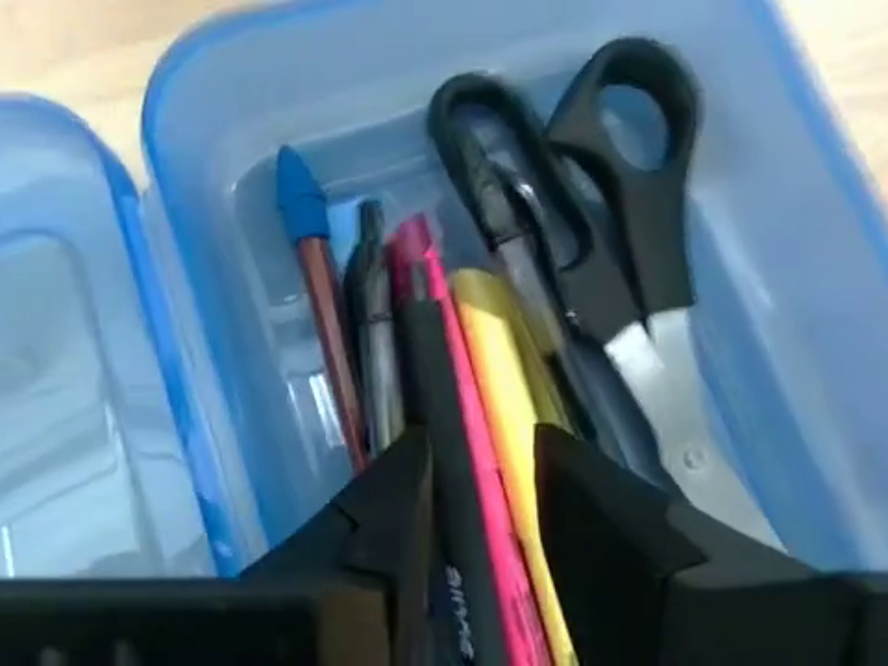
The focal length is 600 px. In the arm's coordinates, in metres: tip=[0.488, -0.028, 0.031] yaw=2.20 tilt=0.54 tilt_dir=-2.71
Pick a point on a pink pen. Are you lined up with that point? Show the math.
Pink pen: at (489, 459)
Spot straight below the gripper: (461, 445)
Error right in the picture ≈ 0.005 m
Error up in the picture ≈ -0.003 m
Picture right, in the arm's axes = (cos(yaw), sin(yaw)) = (cos(2.20), sin(2.20)) = (-0.589, 0.808)
Picture up, in the arm's axes = (-sin(yaw), cos(yaw)) = (-0.808, -0.589)
Move = error right × picture right + error up × picture up = 0.005 × (-0.589, 0.808) + (-0.003) × (-0.808, -0.589) = (-0.001, 0.006) m
Goal = tip + move = (0.488, -0.028) + (-0.001, 0.006) = (0.487, -0.022) m
Distance to move = √((-0.001)² + 0.006²) = 0.006 m
Lined up (within 0.02 m)? 0.006 < 0.02, so yes
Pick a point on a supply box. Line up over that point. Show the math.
Supply box: at (785, 333)
Spot straight below the gripper: (461, 445)
Error right in the picture ≈ 0.084 m
Error up in the picture ≈ 0.027 m
Picture right, in the arm's axes = (cos(yaw), sin(yaw)) = (cos(2.20), sin(2.20)) = (-0.589, 0.808)
Picture up, in the arm's axes = (-sin(yaw), cos(yaw)) = (-0.808, -0.589)
Move = error right × picture right + error up × picture up = 0.084 × (-0.589, 0.808) + 0.027 × (-0.808, -0.589) = (-0.071, 0.052) m
Goal = tip + move = (0.488, -0.028) + (-0.071, 0.052) = (0.417, 0.024) m
Distance to move = √((-0.071)² + 0.052²) = 0.088 m
Lined up before the move (within 0.02 m)? 0.088 ≥ 0.02, so no
